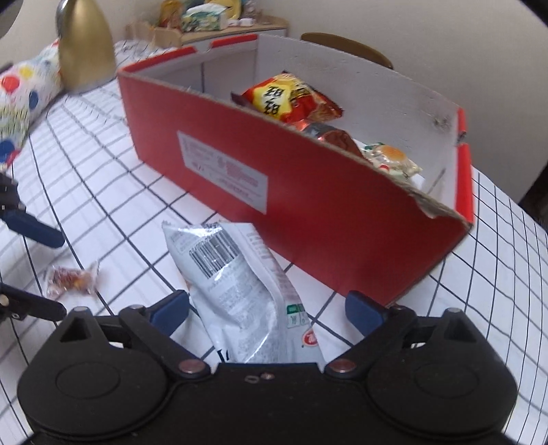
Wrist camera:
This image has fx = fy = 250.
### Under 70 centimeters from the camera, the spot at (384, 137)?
yes

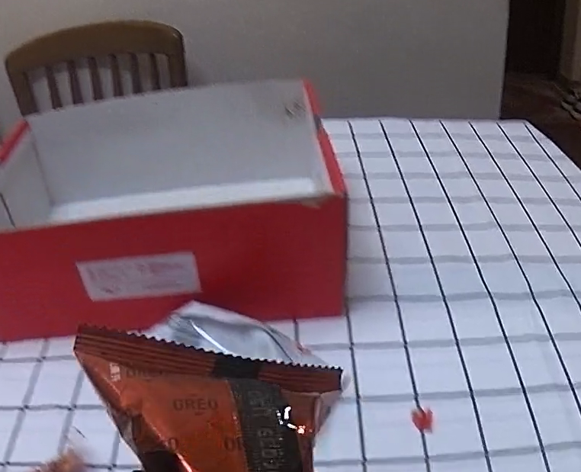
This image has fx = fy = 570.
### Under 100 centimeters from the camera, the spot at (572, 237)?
yes

